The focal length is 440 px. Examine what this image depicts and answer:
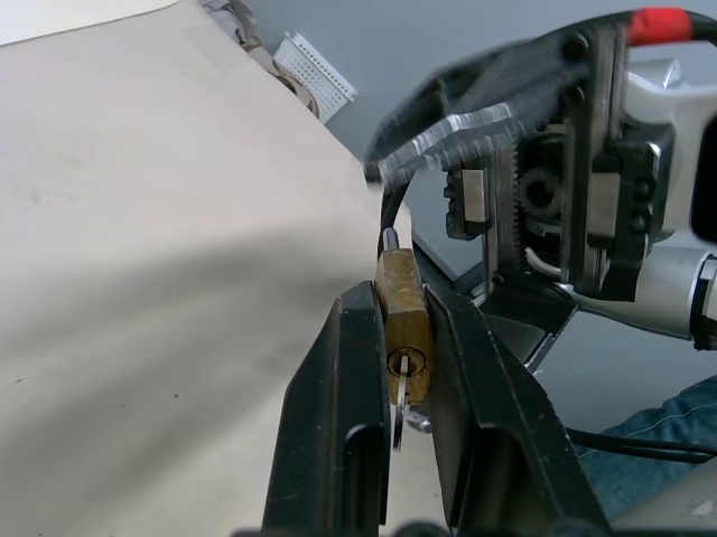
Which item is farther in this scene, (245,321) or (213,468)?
(245,321)

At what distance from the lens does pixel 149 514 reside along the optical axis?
17.3 centimetres

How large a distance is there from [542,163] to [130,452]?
7.67 inches

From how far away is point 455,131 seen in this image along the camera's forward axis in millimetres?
84

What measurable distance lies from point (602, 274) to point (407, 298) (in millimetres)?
80

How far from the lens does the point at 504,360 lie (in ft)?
0.233

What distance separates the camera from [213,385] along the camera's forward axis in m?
0.237

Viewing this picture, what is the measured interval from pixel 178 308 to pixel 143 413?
6.8 centimetres

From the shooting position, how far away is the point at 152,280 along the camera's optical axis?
0.824 ft

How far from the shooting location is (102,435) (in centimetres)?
18.1

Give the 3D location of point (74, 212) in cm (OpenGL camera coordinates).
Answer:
(-15.5, 3.2, -23.9)

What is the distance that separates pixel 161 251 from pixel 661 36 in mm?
258

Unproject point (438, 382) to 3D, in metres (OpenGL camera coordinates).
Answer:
(0.014, -0.020, -0.080)

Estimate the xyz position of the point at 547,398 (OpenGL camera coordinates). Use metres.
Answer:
(0.028, -0.019, -0.066)

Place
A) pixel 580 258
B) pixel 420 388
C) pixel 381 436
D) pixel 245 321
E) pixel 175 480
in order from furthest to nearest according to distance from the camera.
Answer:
pixel 245 321, pixel 175 480, pixel 580 258, pixel 420 388, pixel 381 436

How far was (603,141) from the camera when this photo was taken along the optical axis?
0.116 meters

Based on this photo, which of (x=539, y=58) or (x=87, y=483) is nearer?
(x=539, y=58)

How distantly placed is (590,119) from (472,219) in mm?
54

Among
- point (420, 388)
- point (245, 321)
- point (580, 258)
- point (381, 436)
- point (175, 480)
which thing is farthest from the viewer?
point (245, 321)

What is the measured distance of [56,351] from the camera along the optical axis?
0.619 feet

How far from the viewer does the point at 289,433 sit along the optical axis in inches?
2.48

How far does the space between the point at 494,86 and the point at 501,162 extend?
0.185 feet

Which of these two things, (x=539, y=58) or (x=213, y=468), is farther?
(x=213, y=468)
